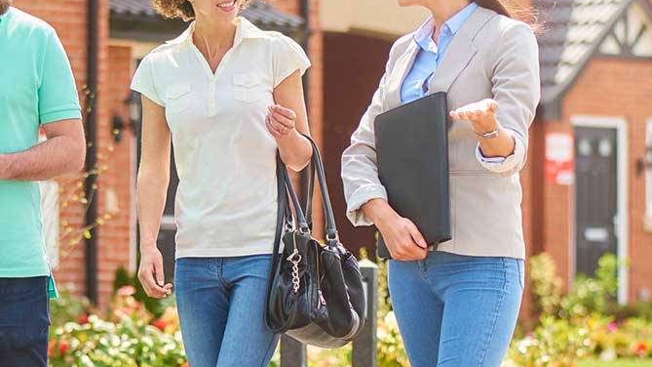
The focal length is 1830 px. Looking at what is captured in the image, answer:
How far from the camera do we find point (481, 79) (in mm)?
5393

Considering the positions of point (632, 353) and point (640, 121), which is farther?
point (640, 121)

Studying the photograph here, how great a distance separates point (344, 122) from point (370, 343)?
15.0 m

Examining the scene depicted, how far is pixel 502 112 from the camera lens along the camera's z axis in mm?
5257

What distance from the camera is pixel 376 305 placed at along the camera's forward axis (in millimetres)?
8621

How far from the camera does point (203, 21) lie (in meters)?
5.79

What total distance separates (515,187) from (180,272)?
1082 millimetres

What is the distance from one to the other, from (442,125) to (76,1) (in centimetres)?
1159

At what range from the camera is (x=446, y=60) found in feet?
17.9

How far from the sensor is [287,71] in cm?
573

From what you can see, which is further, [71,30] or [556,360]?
[71,30]

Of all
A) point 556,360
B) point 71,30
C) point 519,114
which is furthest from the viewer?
point 71,30

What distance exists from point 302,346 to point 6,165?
2.80 metres

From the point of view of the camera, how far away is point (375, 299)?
28.2 feet

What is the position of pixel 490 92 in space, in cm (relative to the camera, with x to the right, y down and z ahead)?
(48, -27, 539)

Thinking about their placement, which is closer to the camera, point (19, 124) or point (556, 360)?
point (19, 124)

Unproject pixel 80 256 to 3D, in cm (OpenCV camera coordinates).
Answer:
(-220, 65, 1630)

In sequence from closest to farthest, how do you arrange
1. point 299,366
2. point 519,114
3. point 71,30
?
point 519,114, point 299,366, point 71,30

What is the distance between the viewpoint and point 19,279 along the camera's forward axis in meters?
5.44

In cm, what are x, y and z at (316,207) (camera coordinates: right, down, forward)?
(-11, 26, 2005)

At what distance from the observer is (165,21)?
56.8 ft

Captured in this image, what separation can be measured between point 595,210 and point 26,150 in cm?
2164

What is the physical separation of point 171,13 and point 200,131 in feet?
1.78
